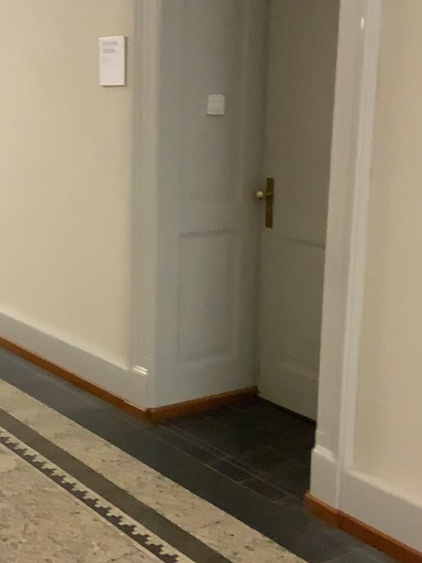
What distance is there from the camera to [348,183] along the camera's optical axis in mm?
3027

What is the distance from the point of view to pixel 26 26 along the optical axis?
15.3 ft

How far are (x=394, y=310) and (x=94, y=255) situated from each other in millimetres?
1830

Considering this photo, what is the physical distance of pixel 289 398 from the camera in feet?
14.2

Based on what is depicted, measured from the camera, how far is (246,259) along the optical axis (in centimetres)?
430

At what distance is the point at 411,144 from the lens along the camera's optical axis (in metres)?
2.86

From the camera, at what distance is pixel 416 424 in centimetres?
297

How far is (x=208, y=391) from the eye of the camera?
432 centimetres

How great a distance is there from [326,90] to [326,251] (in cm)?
110

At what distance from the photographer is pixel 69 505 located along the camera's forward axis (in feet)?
10.8

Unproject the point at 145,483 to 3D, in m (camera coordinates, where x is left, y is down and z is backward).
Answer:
(0.25, 0.78, -3.47)

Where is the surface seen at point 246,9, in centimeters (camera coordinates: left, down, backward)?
(-16, -123, -406)

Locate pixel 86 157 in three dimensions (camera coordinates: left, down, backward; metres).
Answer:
(0.61, -0.61, -4.35)

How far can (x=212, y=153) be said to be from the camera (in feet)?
13.5

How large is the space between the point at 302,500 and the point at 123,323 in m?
1.24
